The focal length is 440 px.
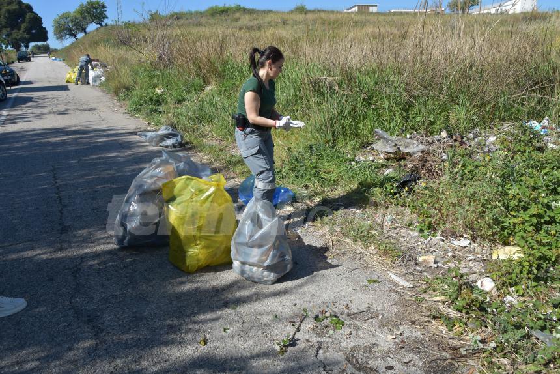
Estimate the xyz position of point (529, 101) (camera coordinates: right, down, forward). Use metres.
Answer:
(3.67, -1.25, 6.48)

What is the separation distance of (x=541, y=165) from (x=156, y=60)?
1286 cm

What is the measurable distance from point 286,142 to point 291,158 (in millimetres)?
941

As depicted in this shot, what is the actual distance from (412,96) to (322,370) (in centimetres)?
508

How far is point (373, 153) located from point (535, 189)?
2.49m

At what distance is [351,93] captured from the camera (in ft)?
22.5

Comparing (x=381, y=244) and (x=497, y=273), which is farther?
(x=381, y=244)

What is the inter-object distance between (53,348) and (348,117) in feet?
16.4

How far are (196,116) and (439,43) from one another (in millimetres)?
4883

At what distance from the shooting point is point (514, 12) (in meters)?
7.13

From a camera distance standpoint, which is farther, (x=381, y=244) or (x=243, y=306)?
(x=381, y=244)

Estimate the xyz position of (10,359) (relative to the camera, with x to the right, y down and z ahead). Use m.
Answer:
(-1.61, 1.03, 2.62)

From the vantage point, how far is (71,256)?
3.91 meters

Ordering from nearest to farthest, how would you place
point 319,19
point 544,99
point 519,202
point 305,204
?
point 519,202, point 305,204, point 544,99, point 319,19

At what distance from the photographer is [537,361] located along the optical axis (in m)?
2.55

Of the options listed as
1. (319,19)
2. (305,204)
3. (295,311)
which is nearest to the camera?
(295,311)

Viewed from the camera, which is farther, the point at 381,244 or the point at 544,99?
the point at 544,99

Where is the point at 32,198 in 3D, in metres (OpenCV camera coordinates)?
(-2.96, 0.14, 5.27)

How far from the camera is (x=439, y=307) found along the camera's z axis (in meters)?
3.16

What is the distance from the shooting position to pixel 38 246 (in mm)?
4074

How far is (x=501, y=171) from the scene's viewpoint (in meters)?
4.25

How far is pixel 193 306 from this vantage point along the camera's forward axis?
321cm

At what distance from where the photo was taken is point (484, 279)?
134 inches
